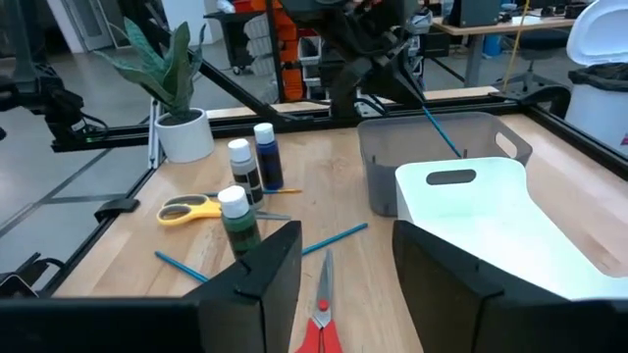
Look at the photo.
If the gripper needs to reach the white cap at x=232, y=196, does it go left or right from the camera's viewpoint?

left

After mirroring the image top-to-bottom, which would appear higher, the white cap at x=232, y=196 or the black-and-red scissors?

the black-and-red scissors

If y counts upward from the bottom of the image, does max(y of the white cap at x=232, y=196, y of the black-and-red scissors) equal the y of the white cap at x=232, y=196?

yes

